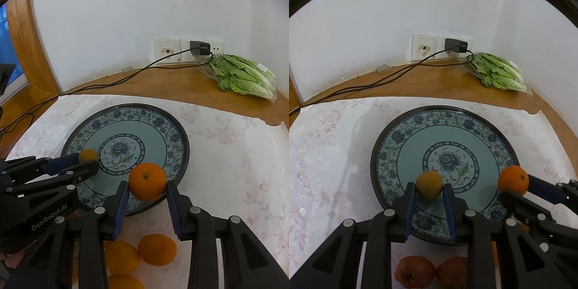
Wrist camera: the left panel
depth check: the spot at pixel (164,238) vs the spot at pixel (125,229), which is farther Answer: the spot at pixel (125,229)
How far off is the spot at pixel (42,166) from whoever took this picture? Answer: roughly 12.1 cm
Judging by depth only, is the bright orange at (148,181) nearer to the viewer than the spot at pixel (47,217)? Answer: no
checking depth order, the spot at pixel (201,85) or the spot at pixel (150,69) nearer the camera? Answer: the spot at pixel (201,85)
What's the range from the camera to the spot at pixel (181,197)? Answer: roughly 9.1 cm
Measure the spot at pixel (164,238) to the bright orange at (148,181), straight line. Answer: roughly 5.3 cm
